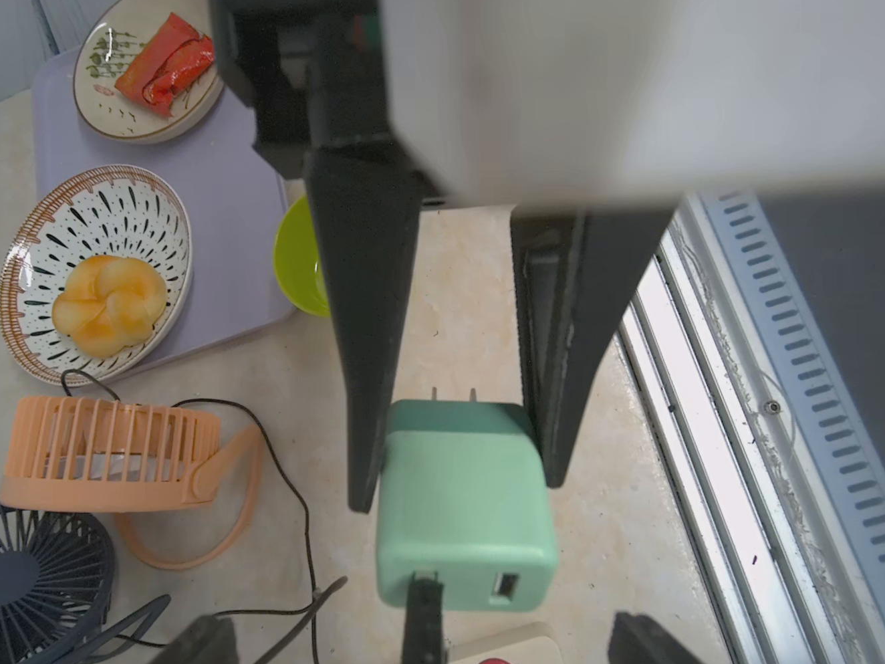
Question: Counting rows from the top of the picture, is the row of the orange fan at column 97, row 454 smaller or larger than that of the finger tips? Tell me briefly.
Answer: The row number is smaller for the orange fan at column 97, row 454.

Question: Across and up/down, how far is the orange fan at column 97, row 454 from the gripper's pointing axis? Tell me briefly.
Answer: Shift 7.5 inches left and 3.1 inches down.

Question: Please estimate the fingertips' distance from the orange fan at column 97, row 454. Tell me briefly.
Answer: It measures 10.4 inches.

